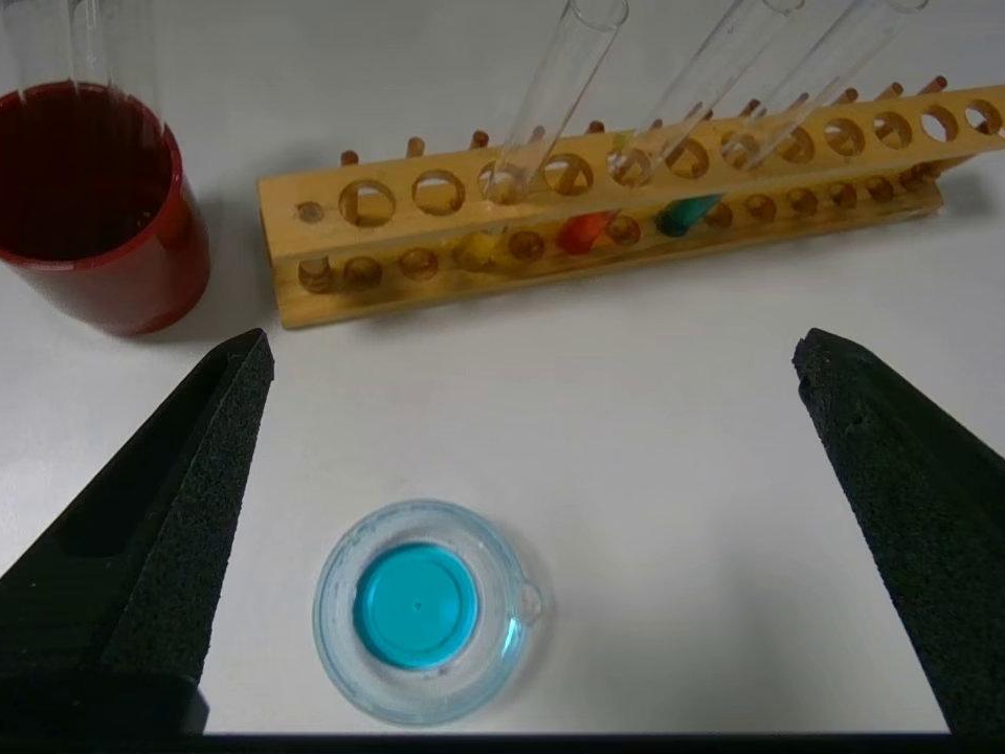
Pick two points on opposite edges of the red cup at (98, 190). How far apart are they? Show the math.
Actual size ≈ 7.9 cm
Endpoints: (27, 281), (156, 117)
Apparent size = √((156 - 27)² + (281 - 117)²) = 209 px
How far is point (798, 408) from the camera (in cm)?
38.3
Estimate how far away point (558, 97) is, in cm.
22.9
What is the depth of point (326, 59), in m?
0.39
